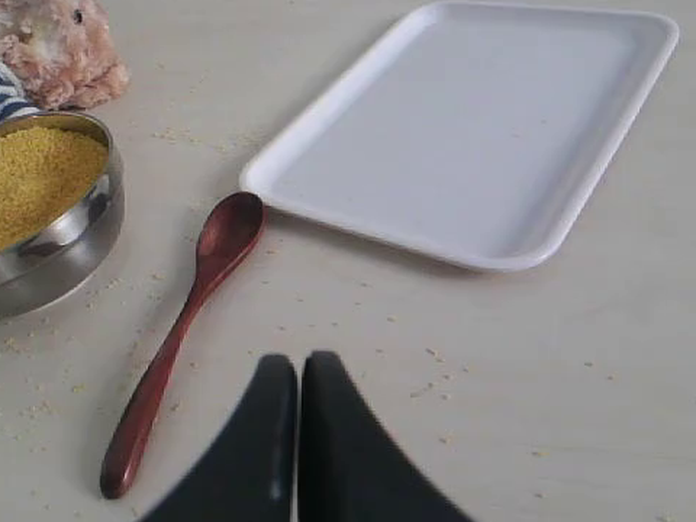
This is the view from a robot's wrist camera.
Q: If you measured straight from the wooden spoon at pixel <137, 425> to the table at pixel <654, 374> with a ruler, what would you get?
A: about 21.8 centimetres
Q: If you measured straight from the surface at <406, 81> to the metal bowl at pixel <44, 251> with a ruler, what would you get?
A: about 27.3 centimetres
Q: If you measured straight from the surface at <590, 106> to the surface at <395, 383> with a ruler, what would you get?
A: about 22.7 centimetres
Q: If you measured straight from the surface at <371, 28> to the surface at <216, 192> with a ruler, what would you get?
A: about 21.8 centimetres
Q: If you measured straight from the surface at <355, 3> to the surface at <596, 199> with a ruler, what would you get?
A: about 32.4 centimetres
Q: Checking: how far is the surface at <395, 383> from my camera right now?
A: about 32.1 centimetres
